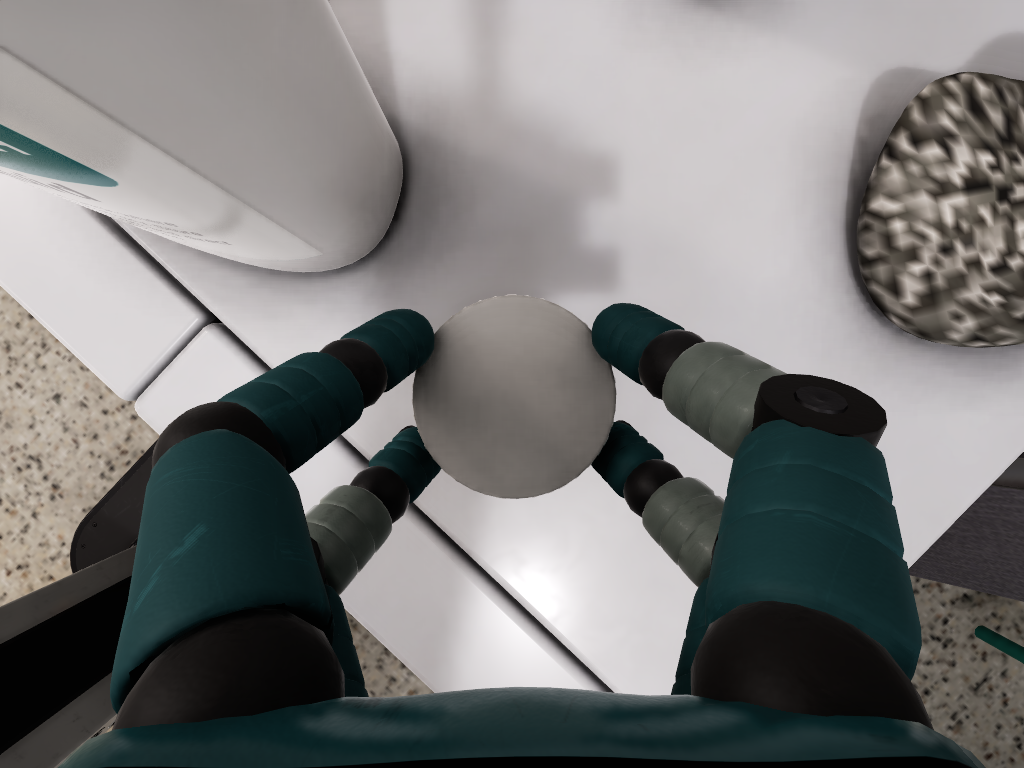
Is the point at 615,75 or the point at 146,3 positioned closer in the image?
the point at 146,3

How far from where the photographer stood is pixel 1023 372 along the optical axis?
25.3cm

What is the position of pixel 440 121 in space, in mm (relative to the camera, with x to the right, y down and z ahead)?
(-39, -144, 251)

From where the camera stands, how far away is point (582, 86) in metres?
0.25

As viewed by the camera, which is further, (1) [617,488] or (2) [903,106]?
(2) [903,106]

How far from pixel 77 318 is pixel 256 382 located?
26.2 cm

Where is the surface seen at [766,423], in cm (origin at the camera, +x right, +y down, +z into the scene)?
(4.0, 0.6, 7.1)

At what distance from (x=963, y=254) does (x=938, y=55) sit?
133 mm

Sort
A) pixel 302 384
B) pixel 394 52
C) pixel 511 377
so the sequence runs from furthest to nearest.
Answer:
pixel 394 52, pixel 511 377, pixel 302 384

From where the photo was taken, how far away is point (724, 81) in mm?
250

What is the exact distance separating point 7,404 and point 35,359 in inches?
5.01

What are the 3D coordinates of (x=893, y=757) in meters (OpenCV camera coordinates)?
(0.025, 0.024, 0.030)

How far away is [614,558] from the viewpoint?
0.839ft

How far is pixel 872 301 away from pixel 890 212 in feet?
0.17

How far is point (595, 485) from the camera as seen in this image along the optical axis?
25.5 centimetres

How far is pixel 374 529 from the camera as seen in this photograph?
0.11 meters

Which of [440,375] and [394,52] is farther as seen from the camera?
[394,52]

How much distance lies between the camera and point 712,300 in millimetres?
253

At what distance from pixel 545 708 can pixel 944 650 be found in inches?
63.10

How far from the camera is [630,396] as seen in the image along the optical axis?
0.25 m

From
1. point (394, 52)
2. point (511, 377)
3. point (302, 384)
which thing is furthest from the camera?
point (394, 52)

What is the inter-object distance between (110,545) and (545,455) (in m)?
1.08

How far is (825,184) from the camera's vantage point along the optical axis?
0.25 meters
